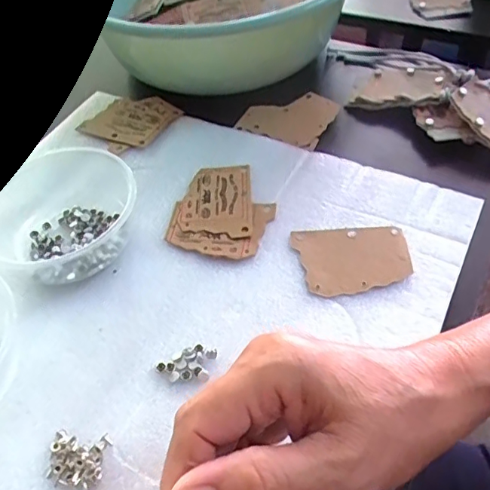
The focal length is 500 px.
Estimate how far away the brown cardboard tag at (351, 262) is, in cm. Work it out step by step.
Endpoints: (301, 265), (411, 259)
Physical size ≈ 7.5 cm
Size in pixels = √((411 - 301)² + (265 - 259)²) = 110 px
Depth = focal length × physical size / size in pixels = 500 × 7.5 / 110 = 34.1 cm
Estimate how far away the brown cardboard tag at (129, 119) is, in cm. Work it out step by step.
Endpoints: (76, 129), (183, 113)
Physical size ≈ 10.1 cm
Size in pixels = √((183 - 76)² + (129 - 113)²) = 108 px
Depth = focal length × physical size / size in pixels = 500 × 10.1 / 108 = 46.8 cm
